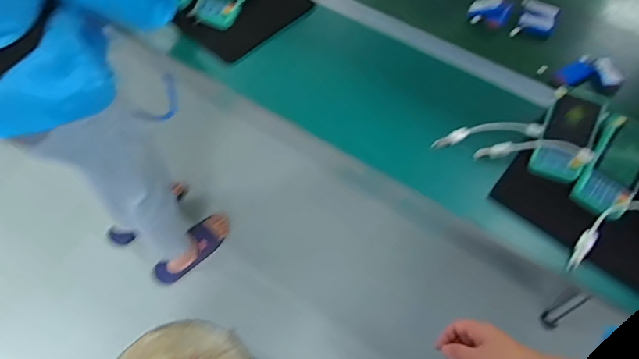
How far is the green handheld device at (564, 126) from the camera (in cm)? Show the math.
Endpoints: (584, 88), (549, 179)
Physical size ≈ 15.7 cm
Size in the image = √((584 − 549)² + (179 − 88)²) = 97 px
Focal length ≈ 470 px
Distance from the camera = focal length × physical size ÷ size in the image = 470 × 15.7 ÷ 97 = 76.1 cm
